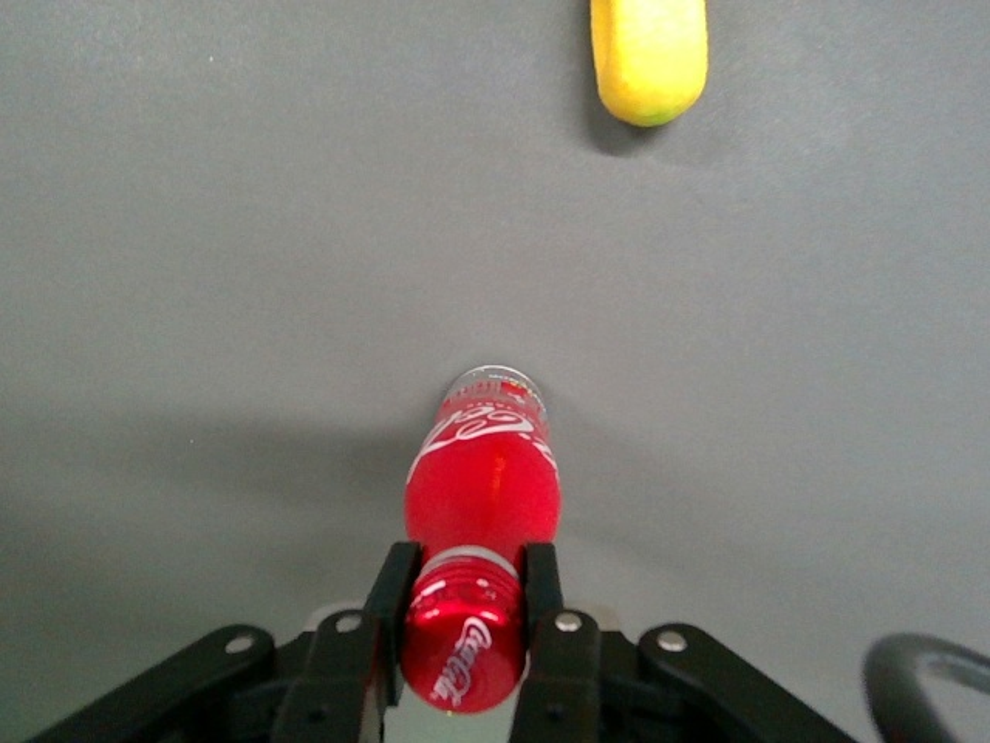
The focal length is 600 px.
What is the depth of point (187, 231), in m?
0.284
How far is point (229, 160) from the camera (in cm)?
27.7
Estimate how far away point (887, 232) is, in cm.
28.3
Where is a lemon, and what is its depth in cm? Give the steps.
Location: (647, 42)
Opposite edges: (594, 63), (706, 63)
Size in the image = 706 - 594 = 112 px
Physical size ≈ 4.5 cm
Distance = focal length * physical size / size in the image = 600 * 4.5 / 112 = 24.1 cm
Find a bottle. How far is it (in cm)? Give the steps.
Location: (483, 486)
Opposite edges: (409, 537), (550, 541)
Size in the image = sqrt((550 - 409)^2 + (541 - 537)^2) = 141 px
Physical size ≈ 3.8 cm
Distance = focal length * physical size / size in the image = 600 * 3.8 / 141 = 16.2 cm
